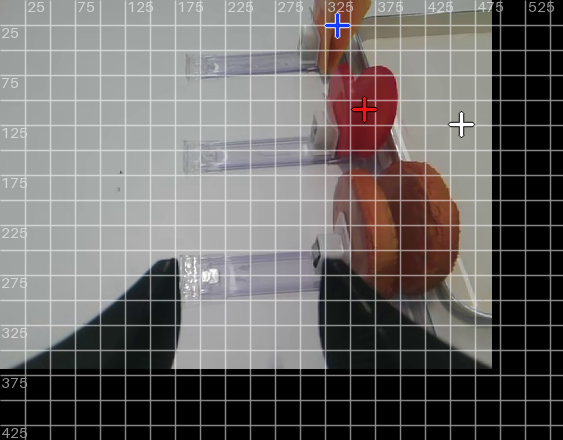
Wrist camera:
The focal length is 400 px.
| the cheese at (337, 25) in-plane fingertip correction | Right: 0.096 m and up: 0.065 m |
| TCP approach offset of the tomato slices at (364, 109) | 0.240 m |
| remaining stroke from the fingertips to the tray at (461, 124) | 0.305 m |
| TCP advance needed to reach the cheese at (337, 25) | 0.346 m |
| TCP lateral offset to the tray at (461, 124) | Right: 0.222 m |
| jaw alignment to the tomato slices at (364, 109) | Right: 0.101 m and up: 0.000 m |
